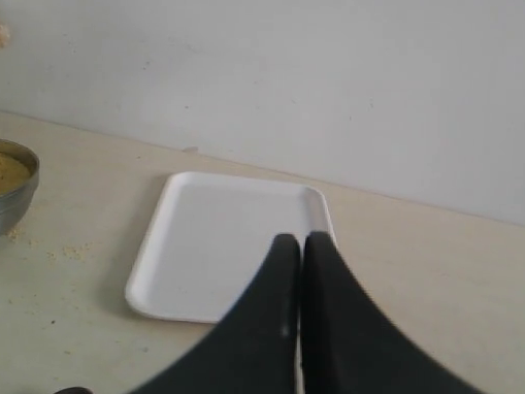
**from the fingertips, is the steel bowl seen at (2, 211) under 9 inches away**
No

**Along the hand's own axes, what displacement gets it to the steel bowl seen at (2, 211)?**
Left 10.0 inches, then down 5.6 inches, then forward 11.3 inches

